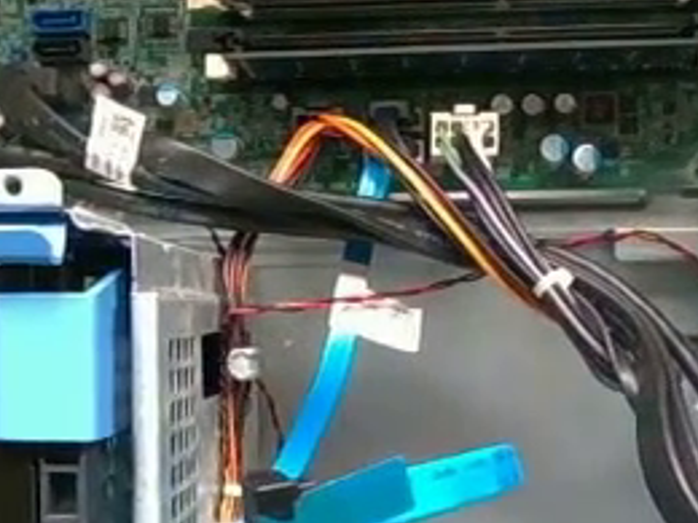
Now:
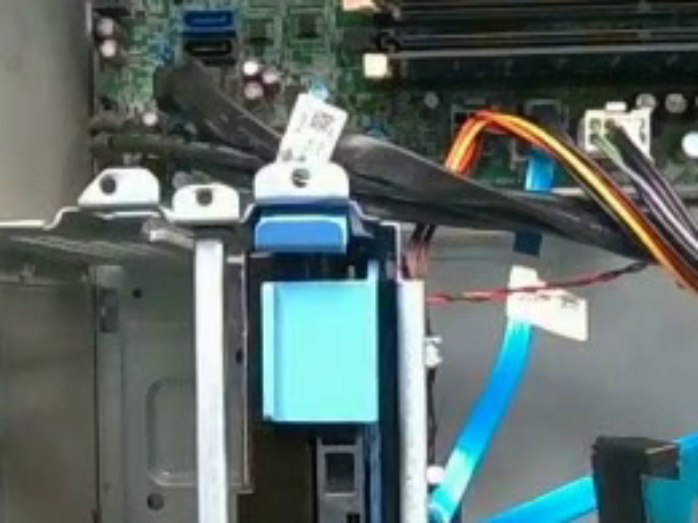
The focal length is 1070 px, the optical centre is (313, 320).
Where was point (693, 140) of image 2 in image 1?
[553, 144]
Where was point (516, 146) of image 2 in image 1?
[356, 150]
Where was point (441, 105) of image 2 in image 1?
[289, 107]
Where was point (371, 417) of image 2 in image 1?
[90, 435]
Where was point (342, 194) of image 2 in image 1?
[57, 202]
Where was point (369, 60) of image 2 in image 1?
[210, 61]
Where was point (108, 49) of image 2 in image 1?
out of view
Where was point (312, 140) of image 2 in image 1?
[115, 144]
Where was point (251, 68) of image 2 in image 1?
[98, 69]
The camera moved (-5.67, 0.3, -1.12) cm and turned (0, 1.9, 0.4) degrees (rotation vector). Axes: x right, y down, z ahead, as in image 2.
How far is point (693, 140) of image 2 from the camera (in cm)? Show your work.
Same point in image 1: (553, 144)
Lens distortion: small
Without the rotation = (553, 144) rotated by (0, -1.9, -0.4) degrees = (515, 144)
Shift in x = 515 − 693 = -178 px
Pixels from centre = 515 − 313 = 202 px
Depth = (focal length × move right − pixels from centre × move ahead) ÷ shift = (1070 × (-5.67) − 202 × (-1.12)) ÷ (-178) = (-6066.9 − (-226.24)) ÷ (-178) = -5840.66 ÷ (-178) = 32.8 cm
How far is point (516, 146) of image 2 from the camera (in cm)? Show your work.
Same point in image 1: (356, 150)
Lens distortion: small
Without the rotation = (356, 150) rotated by (0, -1.9, -0.4) degrees = (319, 150)
Shift in x = 319 − 516 = -197 px
Pixels from centre = 319 − 313 = 6 px
Depth = (focal length × move right − pixels from centre × move ahead) ÷ shift = (1070 × (-5.67) − 6 × (-1.12)) ÷ (-197) = (-6066.9 − (-6.72)) ÷ (-197) = -6060.18 ÷ (-197) = 30.8 cm
